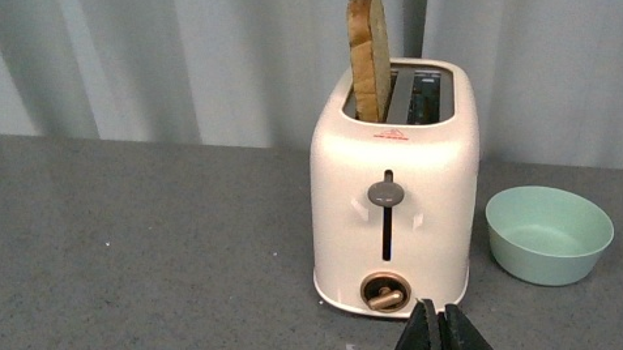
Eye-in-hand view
In the photo, the toaster appears, relative to the pale green bowl near 550,233, more to the left.
the depth move for the toaster to reach the pale green bowl near 550,233, relative to the camera, is farther
